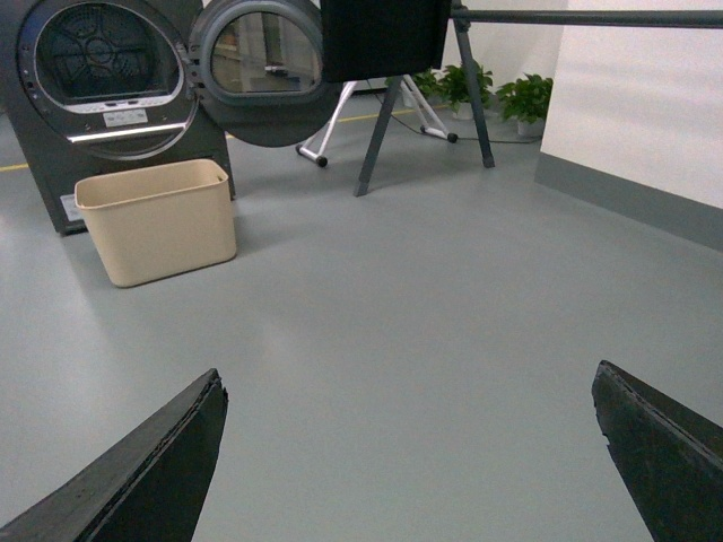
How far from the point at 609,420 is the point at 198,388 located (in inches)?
3.33

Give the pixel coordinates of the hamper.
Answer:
(156, 220)

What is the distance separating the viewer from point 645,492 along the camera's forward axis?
0.08m

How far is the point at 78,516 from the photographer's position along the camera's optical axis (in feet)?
0.20

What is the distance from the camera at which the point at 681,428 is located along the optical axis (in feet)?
0.25

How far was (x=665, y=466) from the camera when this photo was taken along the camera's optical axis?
0.257 ft

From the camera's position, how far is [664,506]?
0.261 feet

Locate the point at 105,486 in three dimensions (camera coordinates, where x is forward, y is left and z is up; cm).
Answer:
(6.6, 3.8, -3.1)

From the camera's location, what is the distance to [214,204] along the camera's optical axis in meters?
1.20

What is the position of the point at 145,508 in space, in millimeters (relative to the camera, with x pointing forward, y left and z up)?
(71, 34, -37)

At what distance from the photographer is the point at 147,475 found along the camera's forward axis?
2.78 inches

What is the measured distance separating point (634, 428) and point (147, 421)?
0.09m

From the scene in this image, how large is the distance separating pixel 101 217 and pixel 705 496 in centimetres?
120.6

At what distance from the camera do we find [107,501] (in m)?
0.06
